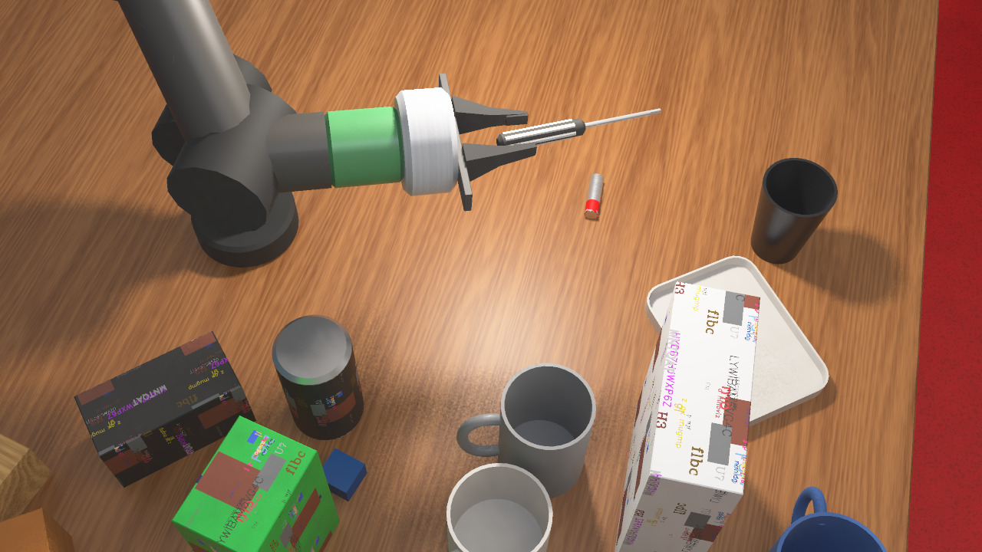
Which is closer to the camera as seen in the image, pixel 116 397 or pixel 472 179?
pixel 472 179

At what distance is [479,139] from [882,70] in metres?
0.48

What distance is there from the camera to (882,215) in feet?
3.56

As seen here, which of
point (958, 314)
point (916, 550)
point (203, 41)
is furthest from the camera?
point (958, 314)

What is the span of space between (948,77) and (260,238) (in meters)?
1.70

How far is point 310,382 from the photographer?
2.746 feet

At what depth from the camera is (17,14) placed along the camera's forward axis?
122.0 cm

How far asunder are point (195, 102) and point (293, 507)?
1.009 feet

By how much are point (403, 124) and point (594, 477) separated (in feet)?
1.20

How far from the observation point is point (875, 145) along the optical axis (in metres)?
1.14

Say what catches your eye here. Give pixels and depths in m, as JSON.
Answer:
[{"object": "screwdriver", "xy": [560, 129], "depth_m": 0.832}]

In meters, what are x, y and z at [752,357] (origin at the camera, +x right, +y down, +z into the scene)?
(0.188, 0.059, 0.740)

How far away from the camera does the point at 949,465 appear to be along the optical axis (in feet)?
5.59

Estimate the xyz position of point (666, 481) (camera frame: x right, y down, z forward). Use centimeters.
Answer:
(11.8, 13.8, 69.4)

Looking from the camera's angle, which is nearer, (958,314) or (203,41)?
(203,41)

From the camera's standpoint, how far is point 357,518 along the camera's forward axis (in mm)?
900

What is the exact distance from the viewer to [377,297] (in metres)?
1.02

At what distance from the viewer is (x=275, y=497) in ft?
2.44
